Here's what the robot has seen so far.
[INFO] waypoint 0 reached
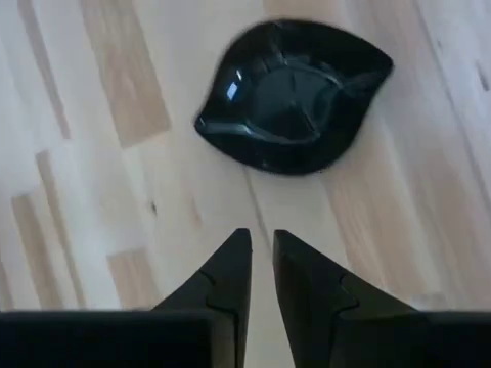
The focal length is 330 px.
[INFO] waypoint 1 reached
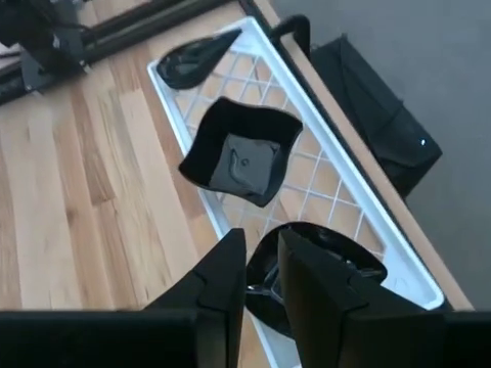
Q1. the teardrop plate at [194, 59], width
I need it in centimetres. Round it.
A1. 4 centimetres

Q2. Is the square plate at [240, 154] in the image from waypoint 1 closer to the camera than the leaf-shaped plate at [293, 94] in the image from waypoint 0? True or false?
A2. false

